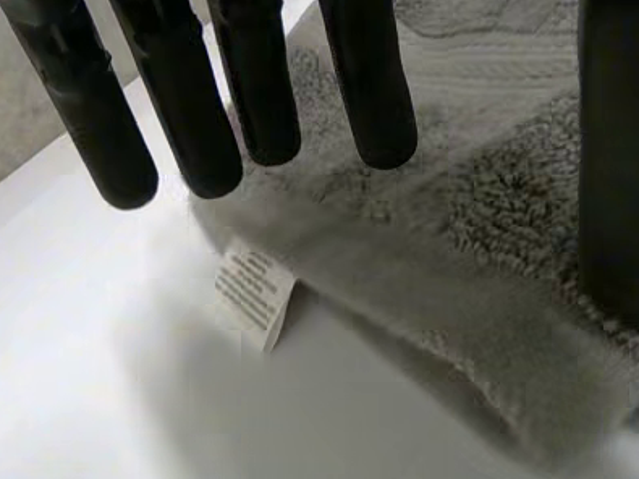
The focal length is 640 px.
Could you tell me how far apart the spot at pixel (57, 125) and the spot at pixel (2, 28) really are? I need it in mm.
approx. 88 mm
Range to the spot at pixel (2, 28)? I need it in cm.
approx. 54.2 cm
